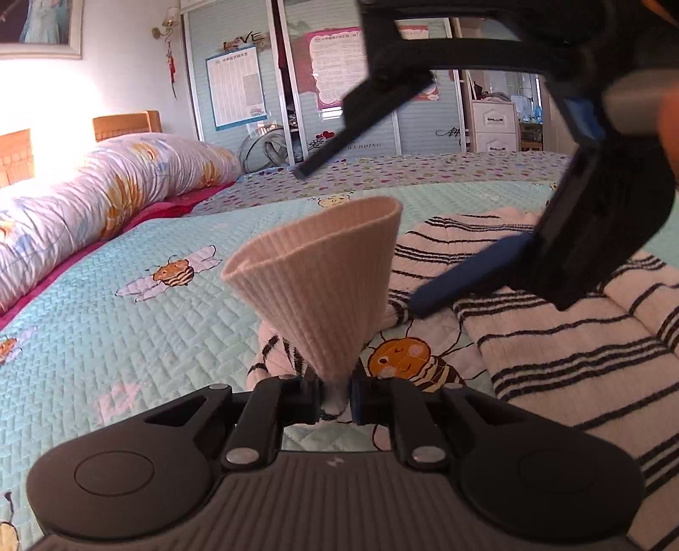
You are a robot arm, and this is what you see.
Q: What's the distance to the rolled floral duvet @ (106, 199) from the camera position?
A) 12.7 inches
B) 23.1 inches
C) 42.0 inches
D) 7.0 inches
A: B
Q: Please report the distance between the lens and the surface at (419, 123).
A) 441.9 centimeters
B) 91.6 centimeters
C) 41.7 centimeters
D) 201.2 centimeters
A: D
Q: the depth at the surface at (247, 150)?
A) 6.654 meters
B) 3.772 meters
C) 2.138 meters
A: C
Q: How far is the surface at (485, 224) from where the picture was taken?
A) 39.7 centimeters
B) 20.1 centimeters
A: A
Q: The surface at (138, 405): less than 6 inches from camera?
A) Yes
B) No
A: B
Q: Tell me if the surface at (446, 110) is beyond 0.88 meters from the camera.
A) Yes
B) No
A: A
